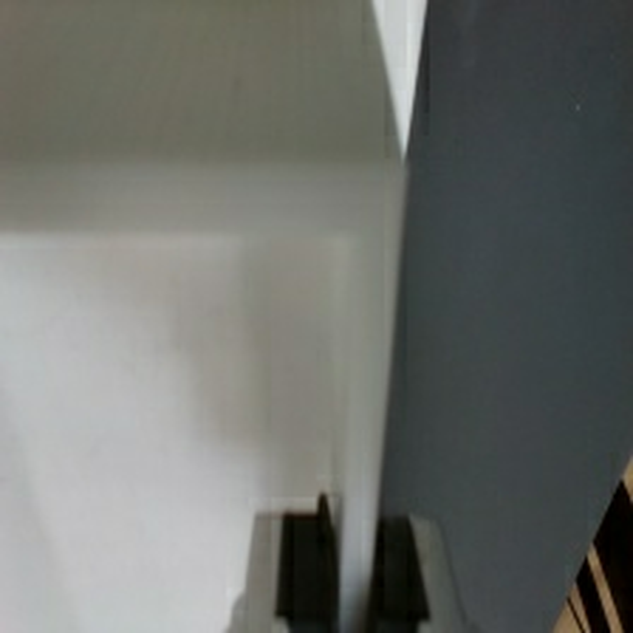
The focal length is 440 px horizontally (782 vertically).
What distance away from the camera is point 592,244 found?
0.636 feet

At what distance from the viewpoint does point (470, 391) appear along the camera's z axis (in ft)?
0.730

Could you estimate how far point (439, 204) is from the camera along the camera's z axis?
18.4 cm

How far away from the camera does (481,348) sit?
0.698ft

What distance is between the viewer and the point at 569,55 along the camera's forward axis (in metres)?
0.163

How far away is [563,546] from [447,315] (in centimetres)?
13.6

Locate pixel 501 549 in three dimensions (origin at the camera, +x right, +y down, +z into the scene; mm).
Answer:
(109, 81, 270)

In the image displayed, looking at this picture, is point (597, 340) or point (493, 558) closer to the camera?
point (597, 340)

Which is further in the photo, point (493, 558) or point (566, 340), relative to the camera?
point (493, 558)

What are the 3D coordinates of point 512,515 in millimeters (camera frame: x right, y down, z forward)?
(111, 66, 259)

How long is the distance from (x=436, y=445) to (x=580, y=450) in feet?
0.259

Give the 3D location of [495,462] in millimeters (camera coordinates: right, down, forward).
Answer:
(95, 46, 242)

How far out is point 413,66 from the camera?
0.490ft

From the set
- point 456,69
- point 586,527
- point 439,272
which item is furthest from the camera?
point 586,527

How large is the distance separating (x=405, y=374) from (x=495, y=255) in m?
0.051

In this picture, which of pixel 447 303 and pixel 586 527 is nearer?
pixel 447 303

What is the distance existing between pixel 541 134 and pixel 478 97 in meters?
0.028

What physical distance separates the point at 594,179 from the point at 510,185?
0.035 meters

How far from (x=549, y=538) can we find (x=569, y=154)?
0.148 meters

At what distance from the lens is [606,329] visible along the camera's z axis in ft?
0.692

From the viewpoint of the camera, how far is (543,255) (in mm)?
195

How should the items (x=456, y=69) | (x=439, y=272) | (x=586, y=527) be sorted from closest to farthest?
1. (x=456, y=69)
2. (x=439, y=272)
3. (x=586, y=527)

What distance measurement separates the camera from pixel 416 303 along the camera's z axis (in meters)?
0.201
